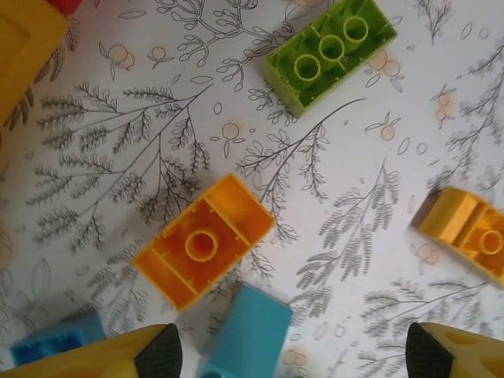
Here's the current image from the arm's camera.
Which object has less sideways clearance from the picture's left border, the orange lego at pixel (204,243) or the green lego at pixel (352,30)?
the orange lego
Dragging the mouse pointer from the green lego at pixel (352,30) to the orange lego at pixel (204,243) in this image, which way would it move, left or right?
left
